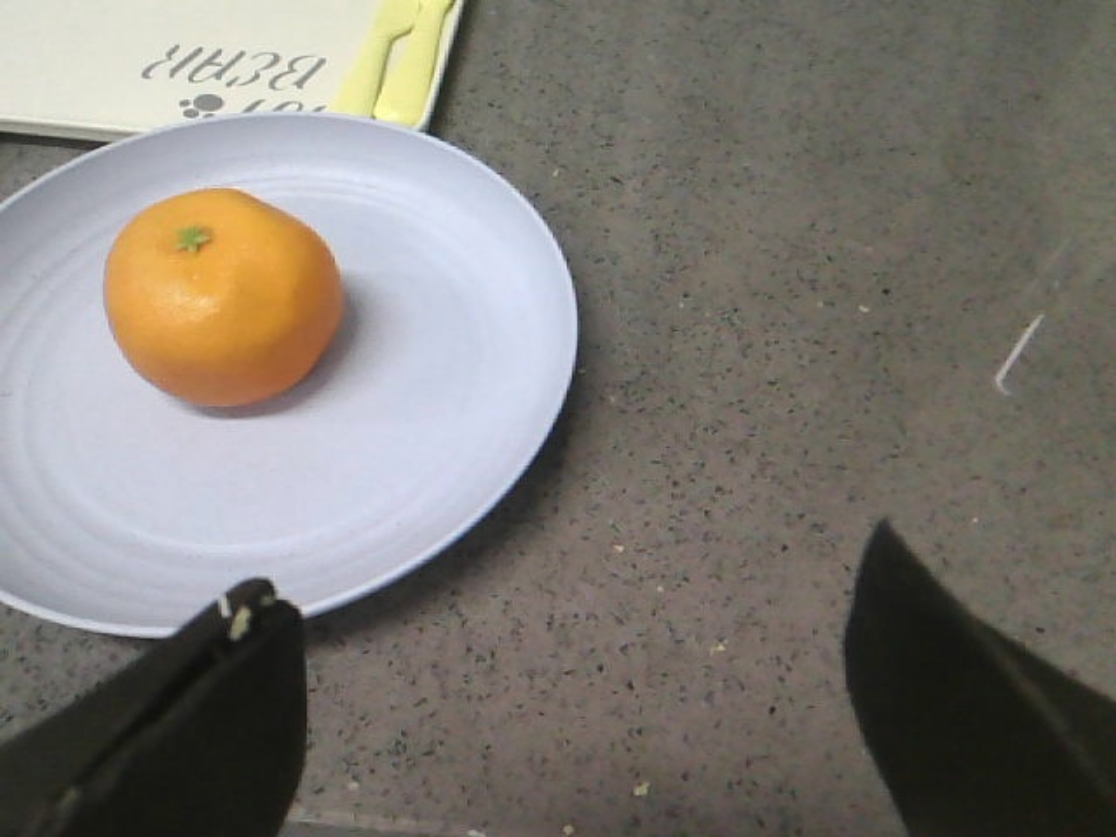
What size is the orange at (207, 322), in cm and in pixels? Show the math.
Real size ~ 7.0 cm
Edges: (172, 392), (266, 205)
Apparent size = sqrt((266 - 172)**2 + (392 - 205)**2) = 209 px
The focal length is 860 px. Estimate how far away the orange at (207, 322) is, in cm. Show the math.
Distance from the camera = focal length * real size / apparent size = 860 * 7.0 / 209 = 28.8 cm
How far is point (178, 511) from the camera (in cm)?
28.4
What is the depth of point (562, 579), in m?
0.273
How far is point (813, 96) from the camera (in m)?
0.428
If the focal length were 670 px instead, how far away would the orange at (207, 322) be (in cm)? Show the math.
Distance from the camera = focal length * real size / apparent size = 670 * 7.0 / 209 = 22.4 cm
